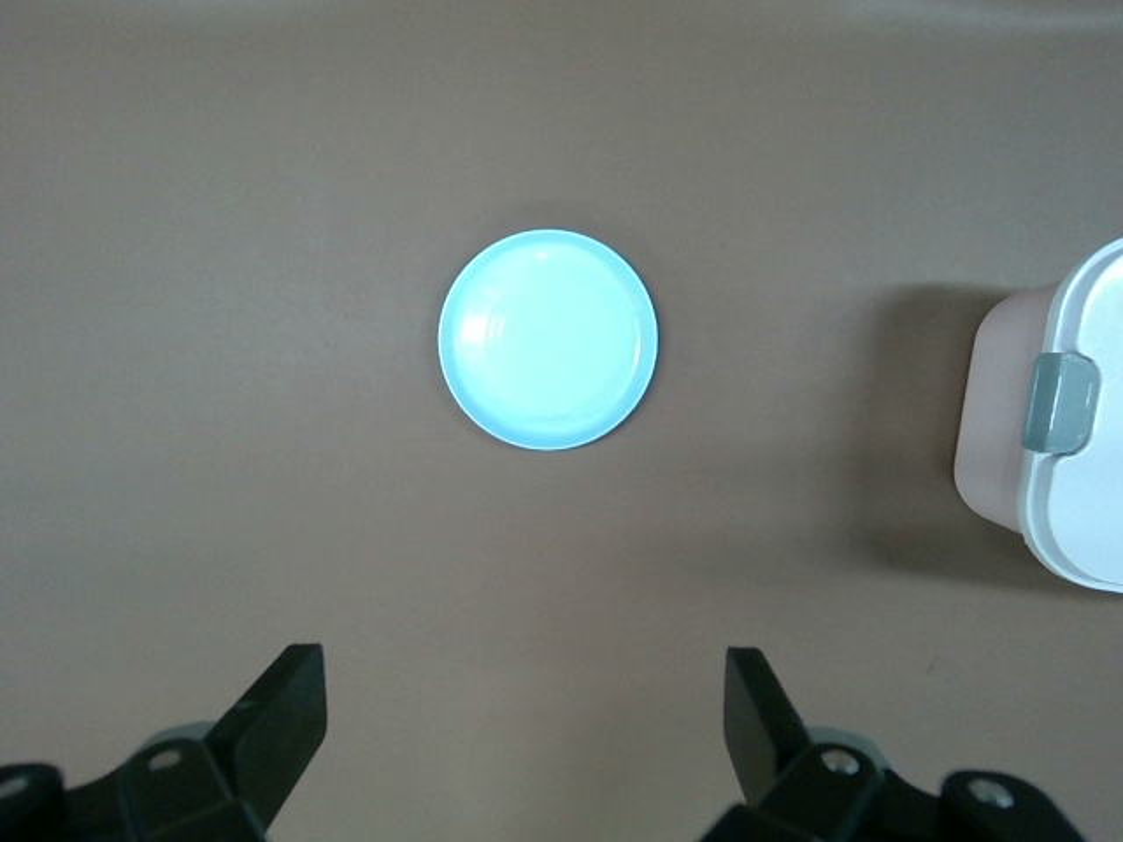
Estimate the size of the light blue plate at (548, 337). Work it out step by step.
Physical size ≈ 18.6 cm
Opposite edges: (548, 230), (548, 449)
Apparent size = 449 - 230 = 219 px
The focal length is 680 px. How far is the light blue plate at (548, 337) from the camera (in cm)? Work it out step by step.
Depth = focal length * physical size / apparent size = 680 * 18.6 / 219 = 57.8 cm
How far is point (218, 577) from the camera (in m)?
0.615
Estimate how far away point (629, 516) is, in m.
0.606
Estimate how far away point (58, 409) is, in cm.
60.5
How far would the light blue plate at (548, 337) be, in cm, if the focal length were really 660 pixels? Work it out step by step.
Depth = focal length * physical size / apparent size = 660 * 18.6 / 219 = 56.1 cm
